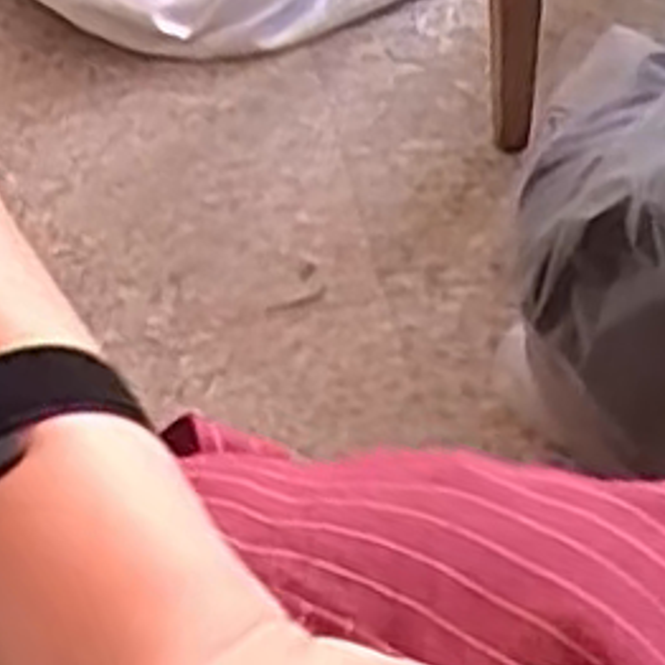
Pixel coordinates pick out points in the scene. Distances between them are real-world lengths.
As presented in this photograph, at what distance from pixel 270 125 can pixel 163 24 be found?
0.419 ft

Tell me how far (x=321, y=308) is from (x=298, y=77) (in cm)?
26.3

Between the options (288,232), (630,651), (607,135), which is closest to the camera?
(630,651)

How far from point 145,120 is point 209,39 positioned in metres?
0.089

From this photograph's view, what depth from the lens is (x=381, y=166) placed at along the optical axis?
1.178 m

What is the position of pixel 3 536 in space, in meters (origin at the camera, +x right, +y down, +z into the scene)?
(-0.069, 0.043, 0.312)

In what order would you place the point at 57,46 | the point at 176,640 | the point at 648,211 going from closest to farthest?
1. the point at 176,640
2. the point at 648,211
3. the point at 57,46

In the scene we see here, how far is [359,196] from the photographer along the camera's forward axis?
1.161 metres

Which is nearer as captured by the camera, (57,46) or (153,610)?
(153,610)

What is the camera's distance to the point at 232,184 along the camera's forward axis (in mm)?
1195

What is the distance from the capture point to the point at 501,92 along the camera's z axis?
1156 millimetres

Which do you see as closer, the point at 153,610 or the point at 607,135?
the point at 153,610

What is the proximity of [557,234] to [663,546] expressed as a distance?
45.9 cm

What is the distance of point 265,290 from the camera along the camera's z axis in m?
1.116

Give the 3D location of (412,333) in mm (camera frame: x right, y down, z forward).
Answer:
(57, 1, 1059)

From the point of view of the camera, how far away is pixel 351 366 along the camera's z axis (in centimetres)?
107.4

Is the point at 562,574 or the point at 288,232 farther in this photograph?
the point at 288,232

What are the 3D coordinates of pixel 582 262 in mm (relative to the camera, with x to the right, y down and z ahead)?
(136, -38, 814)

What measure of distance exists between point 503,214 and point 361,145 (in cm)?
13.0

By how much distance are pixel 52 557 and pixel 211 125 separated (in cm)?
95.3

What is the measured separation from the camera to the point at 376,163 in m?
1.182

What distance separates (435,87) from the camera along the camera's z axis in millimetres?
1234

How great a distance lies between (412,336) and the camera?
1.058 metres
